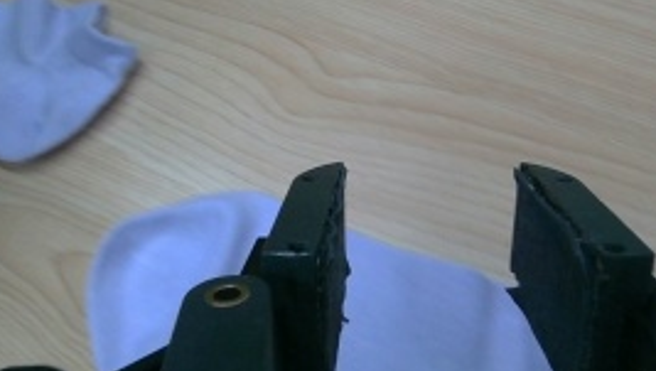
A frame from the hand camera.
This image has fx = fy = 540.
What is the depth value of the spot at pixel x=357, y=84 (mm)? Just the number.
224
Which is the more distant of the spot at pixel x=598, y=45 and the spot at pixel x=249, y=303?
spot at pixel x=598, y=45
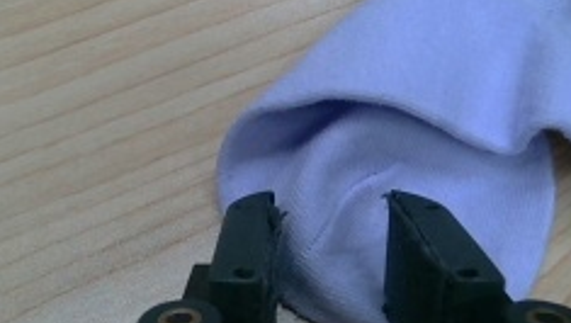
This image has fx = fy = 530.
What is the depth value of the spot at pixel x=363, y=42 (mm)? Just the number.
104
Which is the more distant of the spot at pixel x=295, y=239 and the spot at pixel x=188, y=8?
spot at pixel x=188, y=8
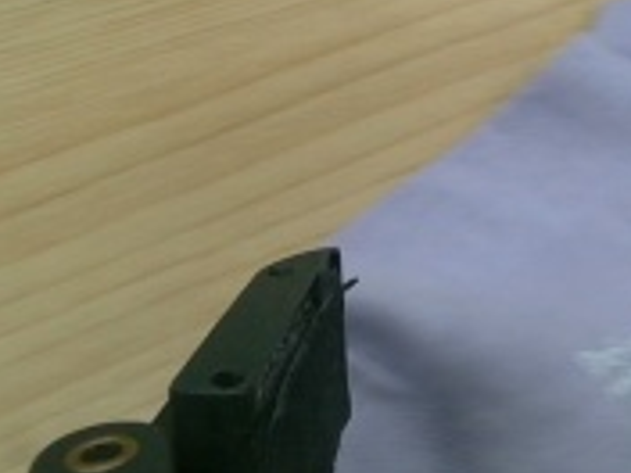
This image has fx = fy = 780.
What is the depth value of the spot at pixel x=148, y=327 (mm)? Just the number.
158
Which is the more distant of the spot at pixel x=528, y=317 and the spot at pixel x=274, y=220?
spot at pixel x=274, y=220
